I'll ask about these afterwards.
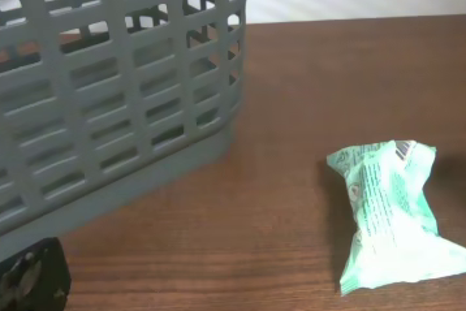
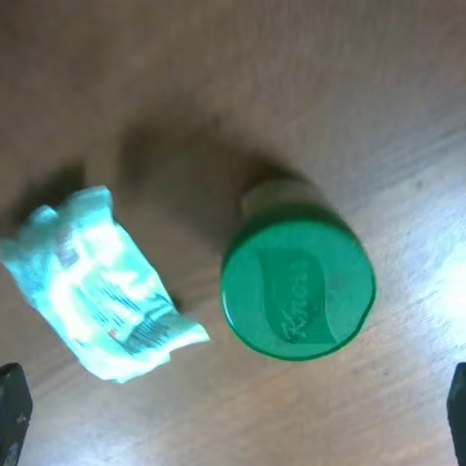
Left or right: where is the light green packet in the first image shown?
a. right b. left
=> a.
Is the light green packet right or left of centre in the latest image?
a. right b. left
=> b.
